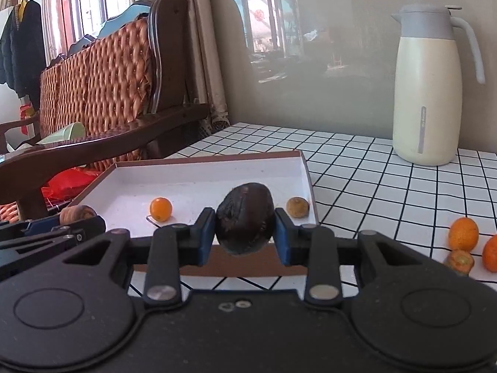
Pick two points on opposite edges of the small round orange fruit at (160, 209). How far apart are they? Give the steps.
Real size ~ 3.1 cm
Opposite edges: (149, 209), (172, 209)
Size in the image = 172 - 149 = 23 px
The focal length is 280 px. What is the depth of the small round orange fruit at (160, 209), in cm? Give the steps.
Depth = focal length * real size / size in the image = 280 * 3.1 / 23 = 37.7 cm
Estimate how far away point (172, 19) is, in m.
0.675
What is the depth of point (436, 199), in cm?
31.4
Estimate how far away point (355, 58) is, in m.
0.547
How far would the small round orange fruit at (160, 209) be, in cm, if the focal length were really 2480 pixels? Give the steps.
Depth = focal length * real size / size in the image = 2480 * 3.1 / 23 = 334.3 cm
